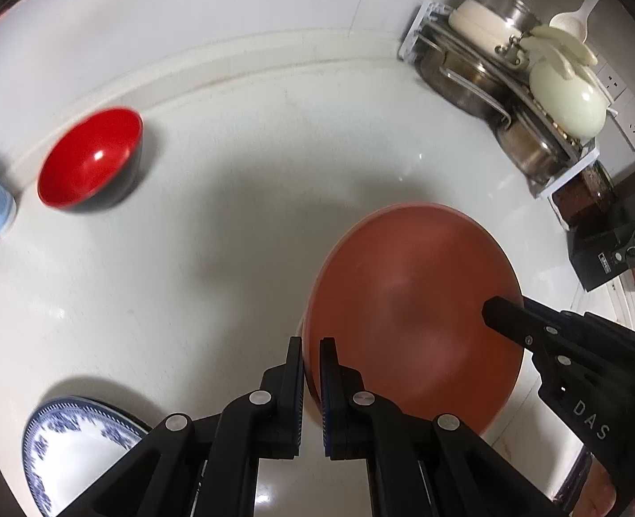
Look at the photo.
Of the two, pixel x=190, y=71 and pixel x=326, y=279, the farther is pixel x=190, y=71.
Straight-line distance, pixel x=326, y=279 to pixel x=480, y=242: 8.4 cm.
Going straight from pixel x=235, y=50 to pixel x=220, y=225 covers 25.3 cm.
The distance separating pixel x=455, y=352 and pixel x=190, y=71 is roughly 39.7 cm.
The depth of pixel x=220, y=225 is 22.4 cm.
